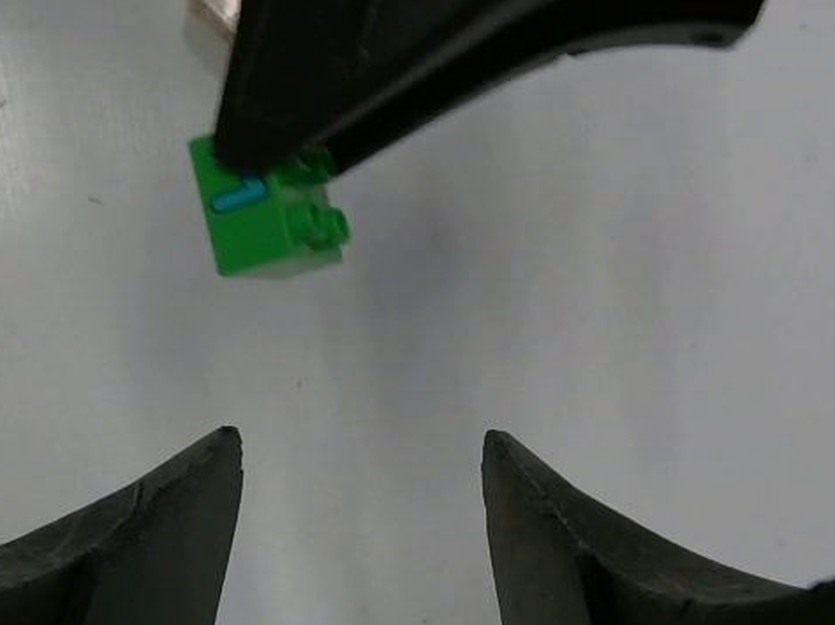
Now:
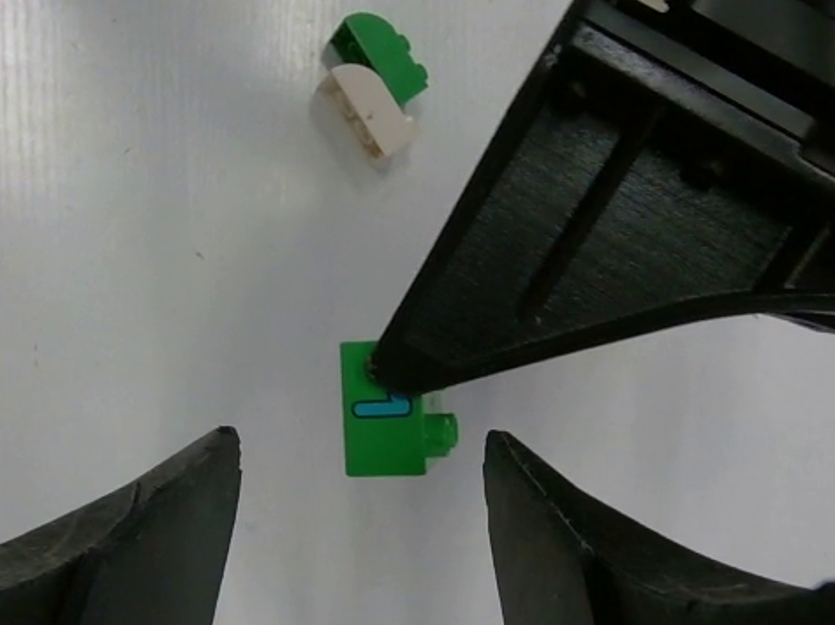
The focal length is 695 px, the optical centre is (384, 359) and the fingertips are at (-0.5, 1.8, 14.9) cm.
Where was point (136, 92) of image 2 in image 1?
out of view
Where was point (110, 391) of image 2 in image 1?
[32, 350]
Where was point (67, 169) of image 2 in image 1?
out of view
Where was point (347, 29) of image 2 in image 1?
out of view
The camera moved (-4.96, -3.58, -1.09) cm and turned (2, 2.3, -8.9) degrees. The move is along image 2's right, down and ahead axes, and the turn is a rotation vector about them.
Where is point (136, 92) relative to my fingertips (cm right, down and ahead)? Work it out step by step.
Match in image 1: out of view, so can't triangulate
Depth by eye ≈ 32.8 cm
Right of the camera = (x - centre x) × depth / focal length = (136 - 384) × 32.8 / 695 = -11.7 cm
Down from the camera = (y - centre y) × depth / focal length = (92 - 359) × 32.8 / 695 = -12.6 cm
From the fingertips = (right, down, depth) - fingertips = (-11.7, -12.6, 32.8) - (-0.5, 1.8, 14.9) = (-11.2, -14.4, 17.9) cm
Between the fingers? no
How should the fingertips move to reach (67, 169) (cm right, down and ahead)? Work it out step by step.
Match in image 1: out of view, so can't triangulate
Depth by eye ≈ 32.3 cm
Right of the camera ≈ -14.9 cm
Down from the camera ≈ -8.9 cm
From the fingertips = (right, down, depth) - fingertips = (-14.9, -8.9, 32.3) - (-0.5, 1.8, 14.9) = (-14.4, -10.7, 17.4) cm
Between the fingers? no
